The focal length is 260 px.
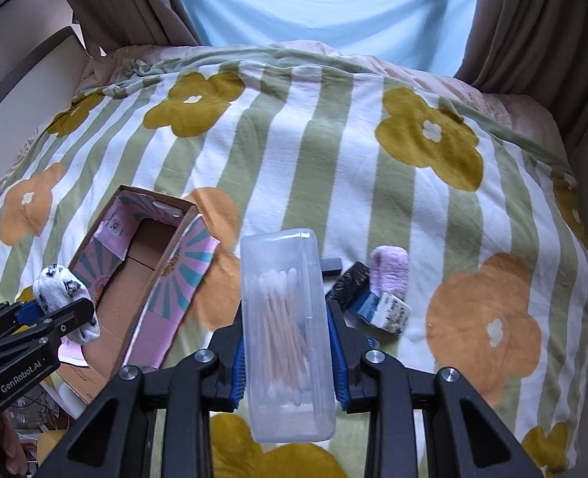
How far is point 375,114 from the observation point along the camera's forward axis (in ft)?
1.327

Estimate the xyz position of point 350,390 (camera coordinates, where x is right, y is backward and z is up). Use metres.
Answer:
(0.018, -0.068, -0.047)

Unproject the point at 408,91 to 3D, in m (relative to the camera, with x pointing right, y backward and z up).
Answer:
(0.231, -0.414, 0.297)

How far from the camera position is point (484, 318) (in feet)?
0.961

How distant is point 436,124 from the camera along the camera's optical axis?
15.60 inches

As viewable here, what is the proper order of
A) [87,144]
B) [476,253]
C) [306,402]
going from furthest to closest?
[87,144]
[476,253]
[306,402]

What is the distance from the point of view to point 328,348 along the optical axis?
86 mm

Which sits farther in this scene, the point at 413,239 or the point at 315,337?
the point at 413,239

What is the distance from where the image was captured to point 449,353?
0.279 meters

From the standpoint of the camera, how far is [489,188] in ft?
1.139

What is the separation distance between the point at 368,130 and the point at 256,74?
267 mm

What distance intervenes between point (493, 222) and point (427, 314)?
20.3cm

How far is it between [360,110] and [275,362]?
446mm

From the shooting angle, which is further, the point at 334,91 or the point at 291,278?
the point at 334,91

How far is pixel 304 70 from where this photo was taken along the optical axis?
44.4 cm

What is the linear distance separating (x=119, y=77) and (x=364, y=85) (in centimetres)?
78.9

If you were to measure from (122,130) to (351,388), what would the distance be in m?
0.643

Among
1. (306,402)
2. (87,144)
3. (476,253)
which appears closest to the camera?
(306,402)

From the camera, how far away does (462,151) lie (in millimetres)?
382

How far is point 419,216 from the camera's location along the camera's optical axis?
1.191ft

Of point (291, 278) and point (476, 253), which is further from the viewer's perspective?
point (476, 253)

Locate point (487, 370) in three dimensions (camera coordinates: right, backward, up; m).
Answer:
(0.294, -0.262, -0.195)
